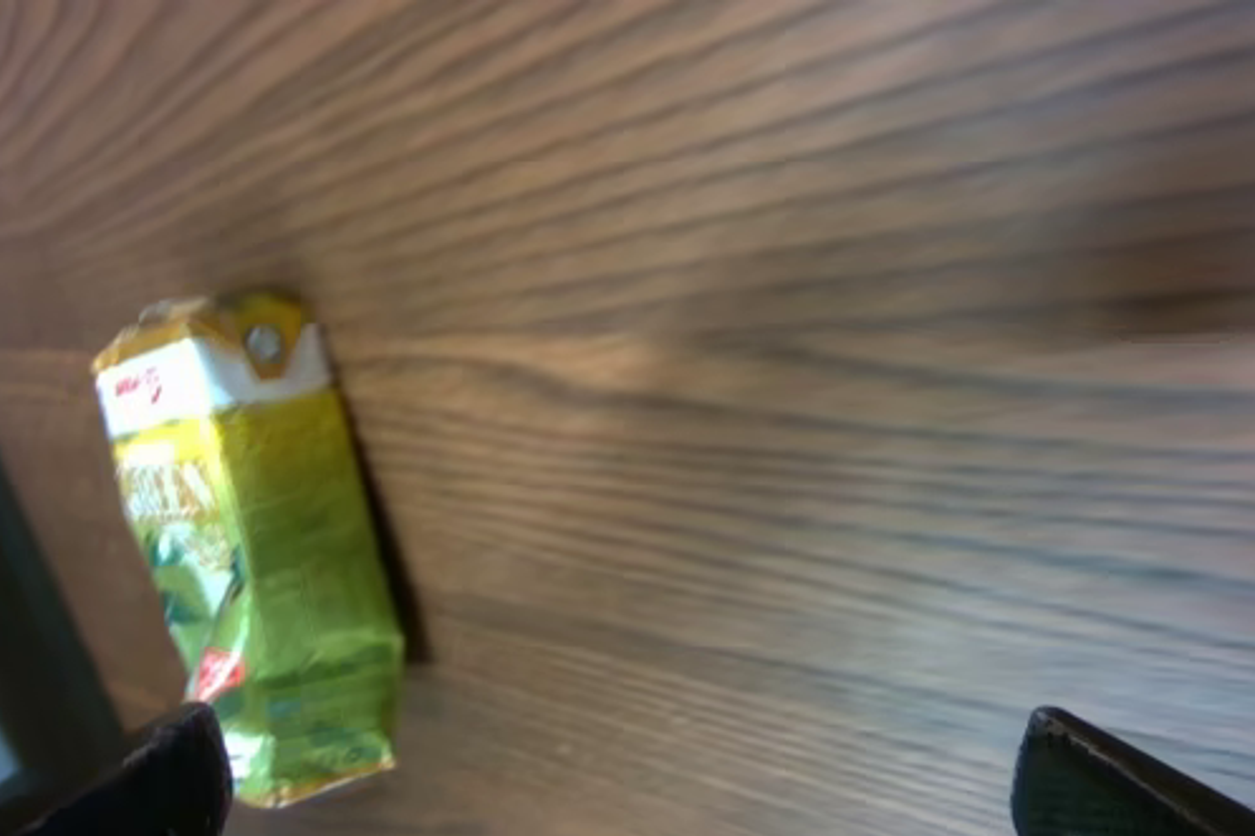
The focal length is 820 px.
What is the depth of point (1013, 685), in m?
0.15
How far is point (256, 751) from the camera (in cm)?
20.2
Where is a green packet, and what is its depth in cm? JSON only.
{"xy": [223, 407], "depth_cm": 19.0}
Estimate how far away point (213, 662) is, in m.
0.20
